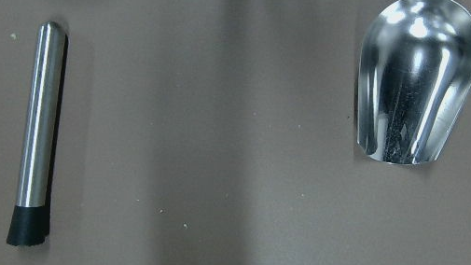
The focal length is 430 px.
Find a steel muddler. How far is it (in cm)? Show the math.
Position in the image: (34, 134)
Edge pixels: (26, 245), (60, 26)
Span in the image = √((60 − 26)² + (245 − 26)²) = 222 px
Physical span ≈ 20.4 cm
Distance = focal length × physical span / span in the image = 430 × 20.4 / 222 = 39.5 cm
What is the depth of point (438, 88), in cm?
36.2
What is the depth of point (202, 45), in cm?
40.8
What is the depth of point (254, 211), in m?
0.399
